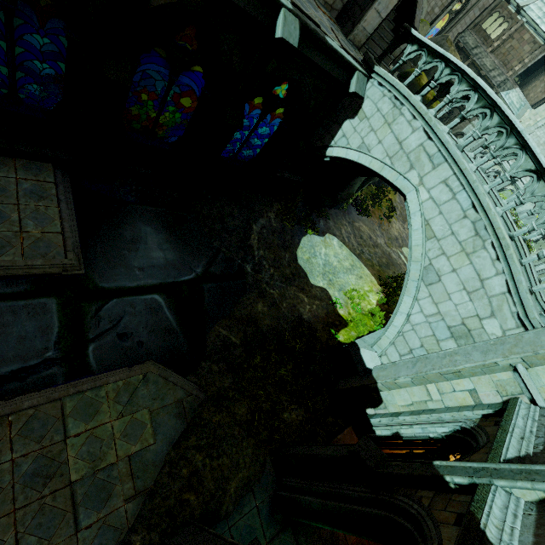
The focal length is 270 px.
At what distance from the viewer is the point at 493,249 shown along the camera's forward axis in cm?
680

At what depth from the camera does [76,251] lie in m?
7.15

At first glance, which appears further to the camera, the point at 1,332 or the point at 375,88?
the point at 375,88

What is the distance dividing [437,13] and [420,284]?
34266 mm

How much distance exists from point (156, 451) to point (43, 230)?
237 inches

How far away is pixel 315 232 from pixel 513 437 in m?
10.5

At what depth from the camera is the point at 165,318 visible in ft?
26.2

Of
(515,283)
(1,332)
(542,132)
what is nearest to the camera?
(1,332)

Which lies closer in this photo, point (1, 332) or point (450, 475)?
point (450, 475)

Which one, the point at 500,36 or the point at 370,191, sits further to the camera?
the point at 500,36

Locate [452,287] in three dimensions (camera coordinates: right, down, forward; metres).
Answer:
(4.96, 0.41, 7.50)

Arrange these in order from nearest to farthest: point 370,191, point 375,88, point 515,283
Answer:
point 515,283 → point 375,88 → point 370,191

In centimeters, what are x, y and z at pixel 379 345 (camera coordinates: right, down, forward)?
(358, 244, 912)

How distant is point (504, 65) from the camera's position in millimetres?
32844

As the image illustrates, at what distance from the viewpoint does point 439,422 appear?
7.24 meters

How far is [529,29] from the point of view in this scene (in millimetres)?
31156

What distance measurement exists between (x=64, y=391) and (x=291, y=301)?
759cm

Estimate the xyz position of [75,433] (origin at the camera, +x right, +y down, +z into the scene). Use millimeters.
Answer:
(-3996, 3254, 5523)

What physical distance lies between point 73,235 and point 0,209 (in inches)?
58.8

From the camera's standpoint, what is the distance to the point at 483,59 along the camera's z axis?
3369cm

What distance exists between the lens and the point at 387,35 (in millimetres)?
10586

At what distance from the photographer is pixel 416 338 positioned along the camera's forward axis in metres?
8.27

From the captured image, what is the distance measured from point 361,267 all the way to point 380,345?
6.55 m
